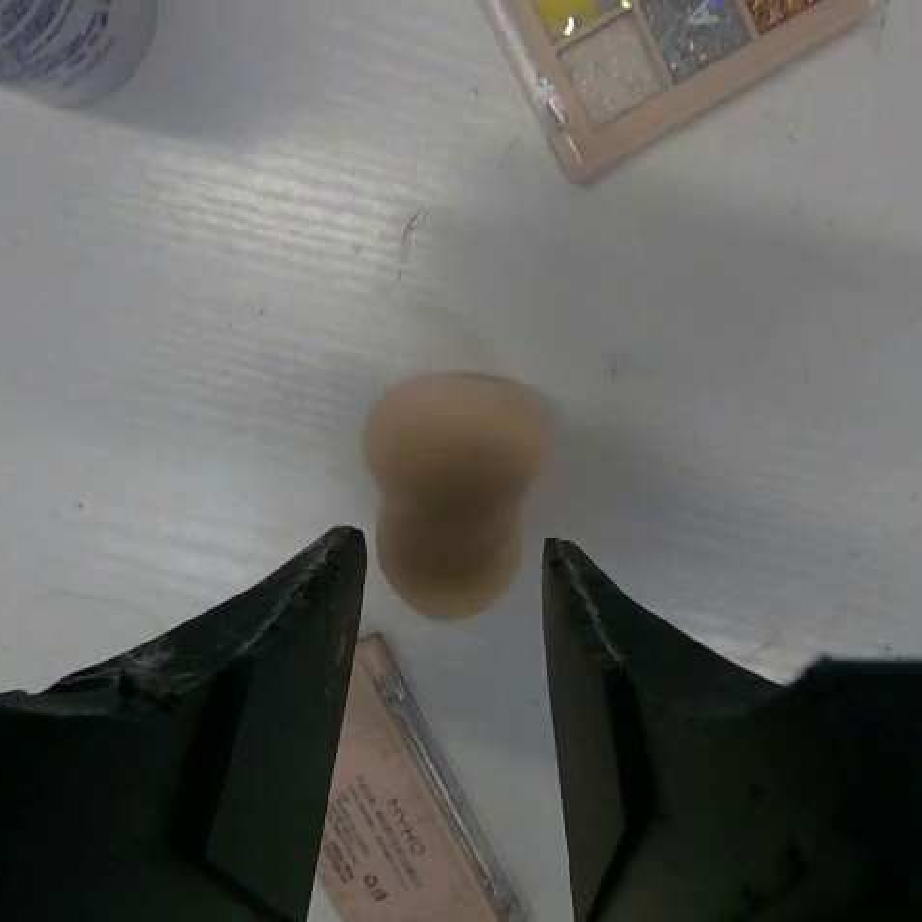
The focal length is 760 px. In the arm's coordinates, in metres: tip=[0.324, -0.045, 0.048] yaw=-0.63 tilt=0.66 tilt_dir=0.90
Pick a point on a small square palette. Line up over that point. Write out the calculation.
Small square palette: at (617, 72)
Spot straight below the gripper: (448, 538)
Gap right in the picture ≈ 0.036 m
Gap up in the picture ≈ 0.095 m
Picture right, in the arm's axes = (cos(yaw), sin(yaw)) = (cos(-0.63), sin(-0.63)) = (0.808, -0.589)
Picture up, in the arm's axes = (-sin(yaw), cos(yaw)) = (0.589, 0.808)
Move = gap right · picture right + gap up · picture up = 0.036 · (0.808, -0.589) + 0.095 · (0.589, 0.808) = (0.085, 0.056) m
Goal = tip + move = (0.324, -0.045) + (0.085, 0.056) = (0.409, 0.011) m
Distance to move = √(0.085² + 0.056²) = 0.102 m
Lined up before moving (within 0.02 m)? 0.102 ≥ 0.02, so no
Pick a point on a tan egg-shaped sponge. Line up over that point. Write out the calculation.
Tan egg-shaped sponge: at (454, 442)
Spot straight below the gripper: (448, 538)
Gap right in the picture ≈ 0.001 m
Gap up in the picture ≈ 0.021 m
Picture right, in the arm's axes = (cos(yaw), sin(yaw)) = (cos(-0.63), sin(-0.63)) = (0.808, -0.589)
Picture up, in the arm's axes = (-sin(yaw), cos(yaw)) = (0.589, 0.808)
Move = gap right · picture right + gap up · picture up = 0.001 · (0.808, -0.589) + 0.021 · (0.589, 0.808) = (0.013, 0.016) m
Goal = tip + move = (0.324, -0.045) + (0.013, 0.016) = (0.337, -0.029) m
Distance to move = √(0.013² + 0.016²) = 0.021 m
Lined up before moving (within 0.02 m)? 0.021 ≥ 0.02, so no
